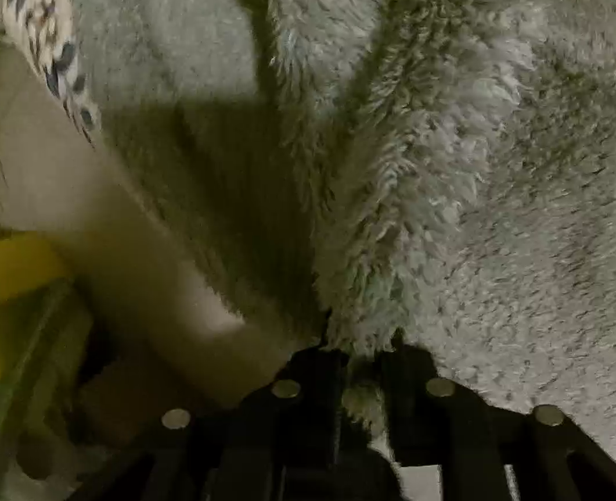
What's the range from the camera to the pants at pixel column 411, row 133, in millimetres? About 86 mm from the camera.
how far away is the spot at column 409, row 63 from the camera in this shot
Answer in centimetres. Maybe 8.2 cm.
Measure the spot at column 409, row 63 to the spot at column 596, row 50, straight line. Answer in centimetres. About 6.2 cm.
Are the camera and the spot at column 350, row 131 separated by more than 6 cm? yes
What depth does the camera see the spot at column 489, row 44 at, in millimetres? Estimated at 74 mm.
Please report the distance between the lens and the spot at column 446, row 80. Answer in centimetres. Depth: 8.1 cm.
